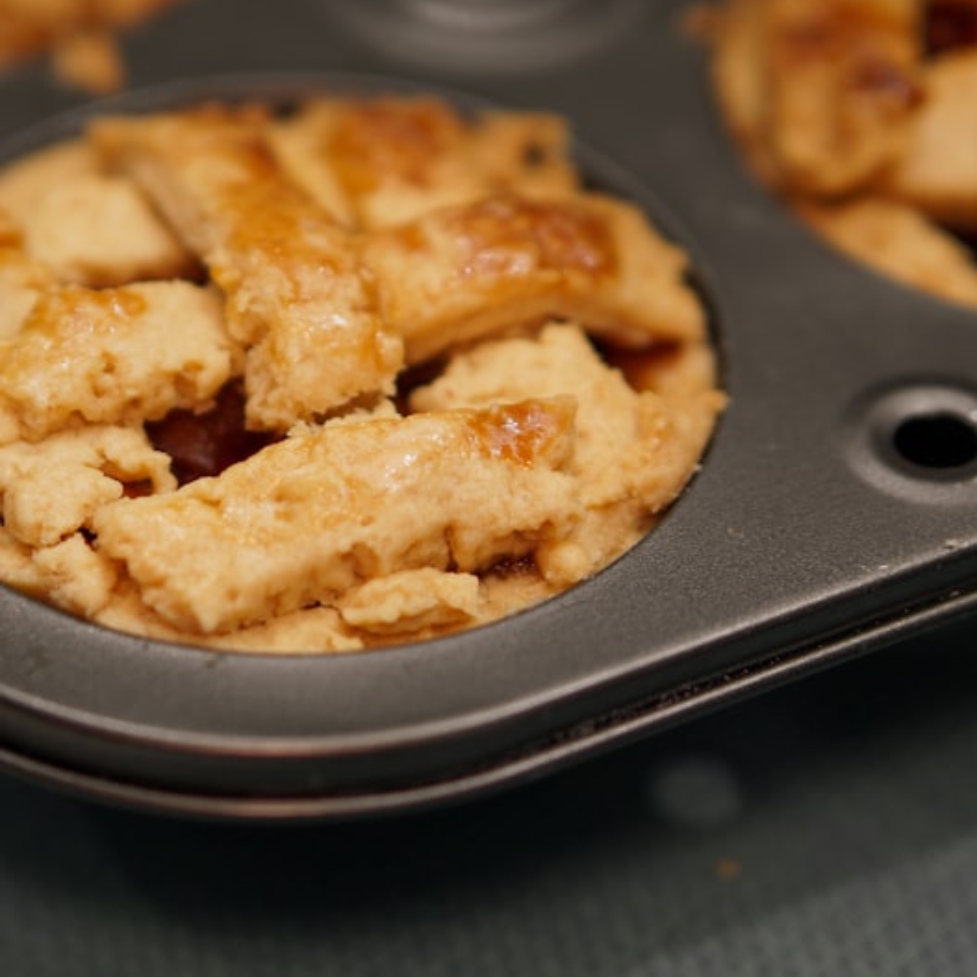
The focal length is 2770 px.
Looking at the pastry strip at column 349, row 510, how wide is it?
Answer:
13 mm.
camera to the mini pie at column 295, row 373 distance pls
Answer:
232 mm.
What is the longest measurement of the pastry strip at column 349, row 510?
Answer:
38 mm.
